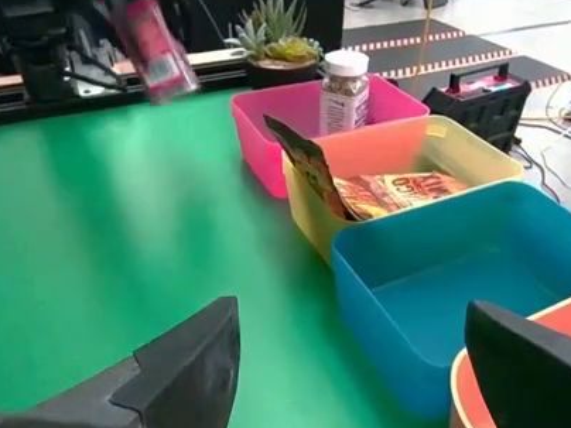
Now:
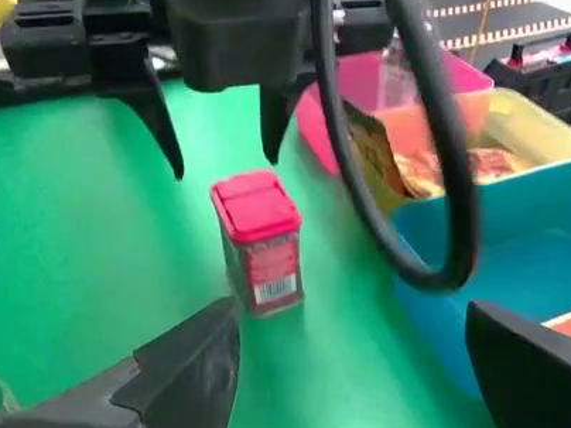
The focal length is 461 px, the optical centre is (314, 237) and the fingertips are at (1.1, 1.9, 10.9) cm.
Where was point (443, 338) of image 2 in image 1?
[388, 358]
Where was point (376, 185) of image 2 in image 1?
[317, 209]
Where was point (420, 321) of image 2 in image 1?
[365, 342]
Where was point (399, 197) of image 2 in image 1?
[340, 220]
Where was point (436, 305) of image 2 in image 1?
[381, 326]
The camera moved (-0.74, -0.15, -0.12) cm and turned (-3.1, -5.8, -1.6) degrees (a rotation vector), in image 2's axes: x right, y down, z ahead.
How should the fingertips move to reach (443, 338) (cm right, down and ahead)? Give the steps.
Same point in image 1: (388, 358)
Lens distortion: small
Corrected for the turn = (388, 358) rotated by (3.1, 5.8, 1.6) degrees = (432, 337)
Disparity in x = 432 - 443 = -11 px
Pixels from centre = 432 - 314 = 118 px
Depth = (focal length * move right - pixels from centre * move ahead) / disparity = (461 * (-0.74) - 118 * (-0.12)) / (-11) = (-341.14 - (-14.16)) / (-11) = -326.98 / (-11) = 29.7 cm
Right of the camera = (x - centre x) * depth / focal length = (443 - 314) * 29.7 / 461 = 8.3 cm
Down from the camera = (y - centre y) * depth / focal length = (338 - 237) * 29.7 / 461 = 6.5 cm
From the fingertips = (right, down, depth) - fingertips = (8.3, 6.5, 29.7) - (1.1, 1.9, 10.9) = (7.2, 4.6, 18.8) cm
Between the fingers? no
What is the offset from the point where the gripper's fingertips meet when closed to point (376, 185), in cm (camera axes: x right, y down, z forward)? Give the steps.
Same point in image 1: (317, 209)
Lens distortion: small, but there's too little parallax to triangulate reliably
Depth ~ 36.4 cm
Right of the camera = (x - centre x) * depth / focal length = (376 - 314) * 36.4 / 461 = 4.9 cm
Down from the camera = (y - centre y) * depth / focal length = (185 - 237) * 36.4 / 461 = -4.1 cm
From the fingertips = (right, down, depth) - fingertips = (4.9, -4.1, 36.4) - (1.1, 1.9, 10.9) = (3.8, -6.0, 25.5) cm
Between the fingers? no
